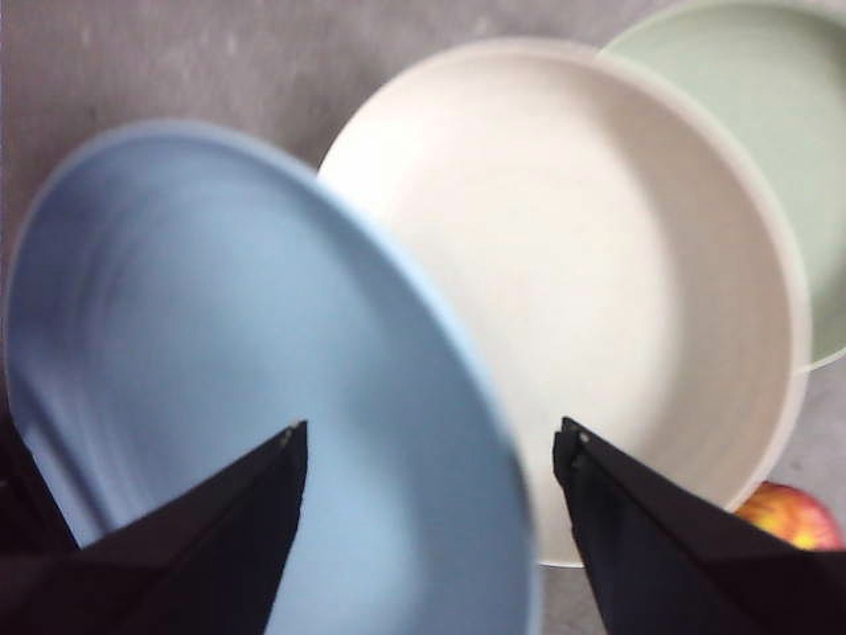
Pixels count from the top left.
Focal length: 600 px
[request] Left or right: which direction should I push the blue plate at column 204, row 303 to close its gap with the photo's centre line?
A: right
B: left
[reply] A: right
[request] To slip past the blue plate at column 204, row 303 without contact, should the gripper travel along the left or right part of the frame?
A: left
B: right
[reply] B: right
